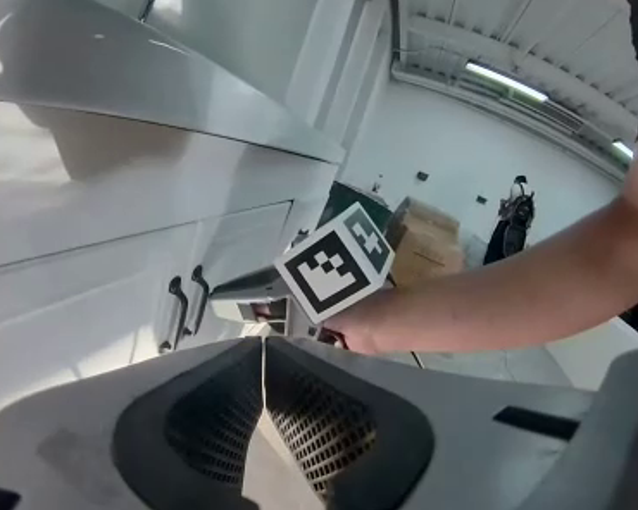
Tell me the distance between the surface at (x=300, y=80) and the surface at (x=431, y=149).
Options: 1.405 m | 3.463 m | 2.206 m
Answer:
3.463 m
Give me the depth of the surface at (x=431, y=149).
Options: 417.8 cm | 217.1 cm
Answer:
417.8 cm
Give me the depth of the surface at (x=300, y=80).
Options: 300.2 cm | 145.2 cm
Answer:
145.2 cm
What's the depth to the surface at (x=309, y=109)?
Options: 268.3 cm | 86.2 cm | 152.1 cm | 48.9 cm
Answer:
152.1 cm
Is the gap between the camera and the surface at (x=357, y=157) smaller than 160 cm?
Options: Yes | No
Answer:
No
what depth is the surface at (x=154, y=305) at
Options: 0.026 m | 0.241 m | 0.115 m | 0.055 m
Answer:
0.241 m
